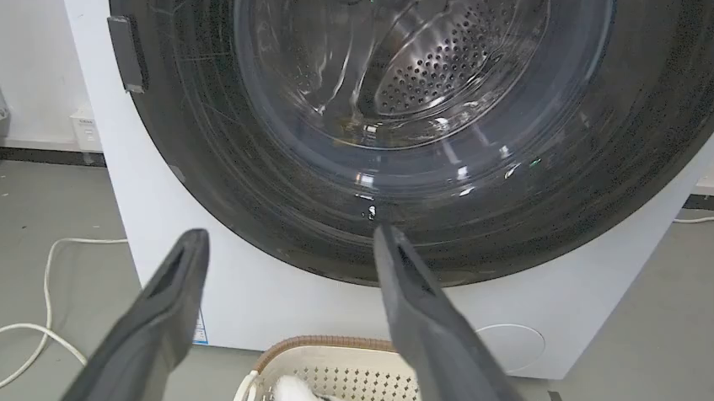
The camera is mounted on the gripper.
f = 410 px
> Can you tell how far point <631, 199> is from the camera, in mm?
383 mm
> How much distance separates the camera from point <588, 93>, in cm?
37.3 cm
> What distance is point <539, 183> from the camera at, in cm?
39.8 cm
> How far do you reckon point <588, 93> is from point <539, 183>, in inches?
3.3 in
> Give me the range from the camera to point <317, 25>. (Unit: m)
0.385 m
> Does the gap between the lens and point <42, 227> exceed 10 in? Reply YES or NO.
YES
